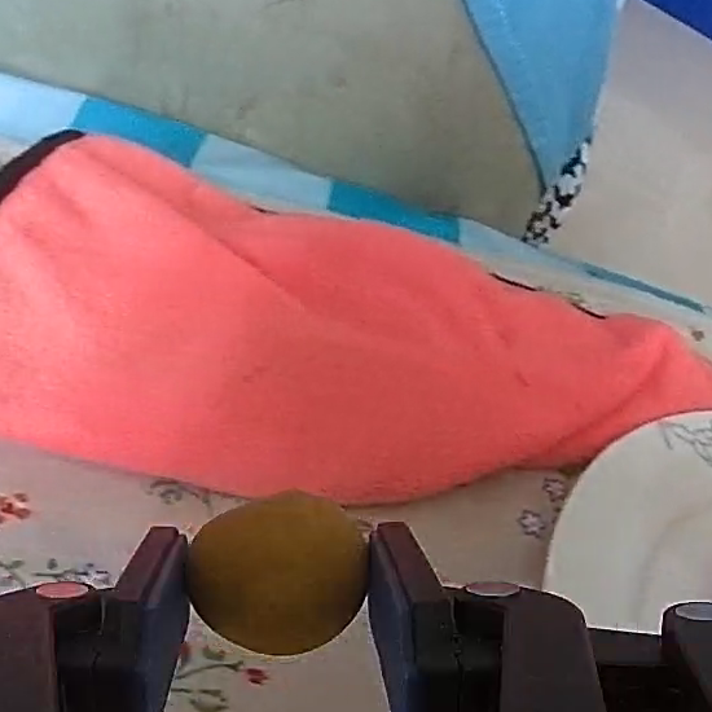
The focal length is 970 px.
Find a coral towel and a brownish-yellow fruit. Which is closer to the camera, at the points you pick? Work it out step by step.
Coral towel: pixel (93, 306), depth ≈ 26.7 cm
Brownish-yellow fruit: pixel (273, 575), depth ≈ 13.6 cm
Compare the depths: 13.6 < 26.7
Closer to the camera: brownish-yellow fruit
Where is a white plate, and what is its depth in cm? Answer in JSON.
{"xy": [655, 522], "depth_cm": 27.4}
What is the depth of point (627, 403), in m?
0.306
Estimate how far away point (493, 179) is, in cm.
39.2
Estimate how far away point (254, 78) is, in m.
0.393
